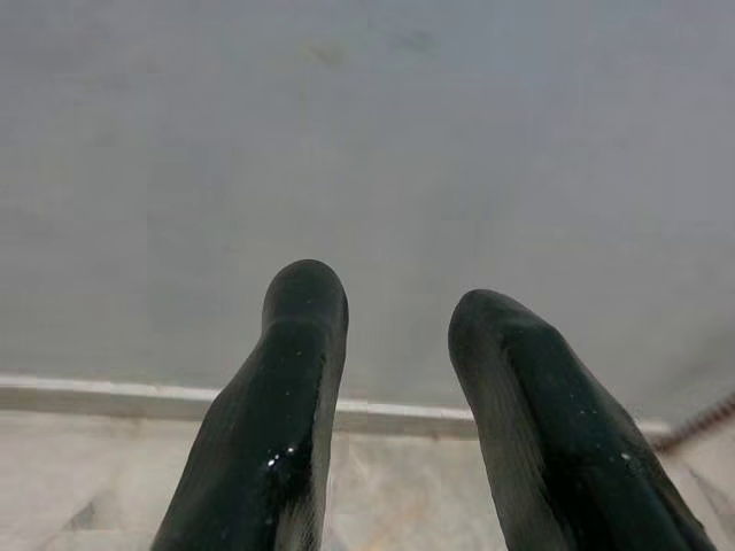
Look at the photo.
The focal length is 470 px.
The distance separating the surface at (456, 31) and the surface at (503, 136) is roughly 11.2 cm.
The surface at (456, 31) has a depth from the camera of 37.5 cm.
Looking through the camera, the surface at (503, 136) is about 44.6 cm away.
Between the surface at (171, 420) and the surface at (338, 28), the distance is 68.4 cm.
The depth of the surface at (338, 28) is 36.7 cm.
